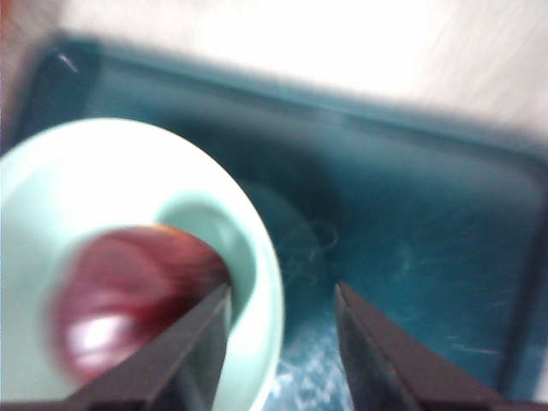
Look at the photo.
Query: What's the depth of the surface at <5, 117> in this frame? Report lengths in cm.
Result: 22.9cm, roughly.
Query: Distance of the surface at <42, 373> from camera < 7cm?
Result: No
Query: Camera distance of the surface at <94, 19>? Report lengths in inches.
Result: The depth is 8.7in.
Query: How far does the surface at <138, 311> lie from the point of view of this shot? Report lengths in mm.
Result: 129mm, roughly.
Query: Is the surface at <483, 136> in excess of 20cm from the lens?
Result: No
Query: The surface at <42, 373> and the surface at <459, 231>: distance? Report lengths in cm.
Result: The distance is about 18.2cm.
